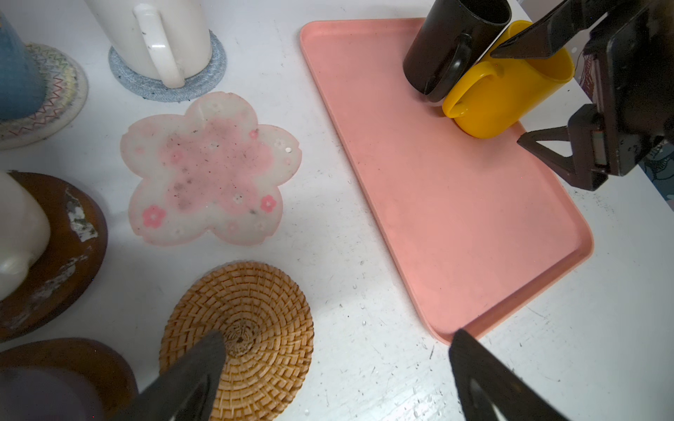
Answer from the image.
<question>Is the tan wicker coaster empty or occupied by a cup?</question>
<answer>It is empty.</answer>
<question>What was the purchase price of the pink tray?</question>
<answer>The photo cannot show that.</answer>
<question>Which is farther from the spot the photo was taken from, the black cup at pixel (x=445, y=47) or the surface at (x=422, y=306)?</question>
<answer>black cup at pixel (x=445, y=47)</answer>
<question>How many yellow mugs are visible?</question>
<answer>One.</answer>
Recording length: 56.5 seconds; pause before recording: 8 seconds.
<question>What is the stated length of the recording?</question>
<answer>The stated length of the recording is 56.5 seconds.</answer>
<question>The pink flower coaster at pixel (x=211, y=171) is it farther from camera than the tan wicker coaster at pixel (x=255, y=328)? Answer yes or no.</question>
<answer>Yes.</answer>
